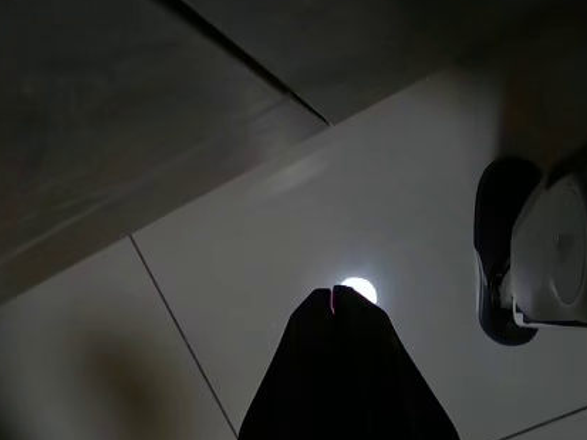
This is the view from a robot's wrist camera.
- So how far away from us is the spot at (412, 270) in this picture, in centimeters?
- around 62.5 centimeters
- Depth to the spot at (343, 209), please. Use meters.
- around 0.630 meters
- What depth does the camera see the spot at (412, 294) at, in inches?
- around 24.7 inches
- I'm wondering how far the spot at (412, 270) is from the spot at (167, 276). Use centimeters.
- around 28.9 centimeters
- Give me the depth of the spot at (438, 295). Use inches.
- around 24.6 inches
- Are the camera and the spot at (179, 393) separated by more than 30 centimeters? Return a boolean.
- true
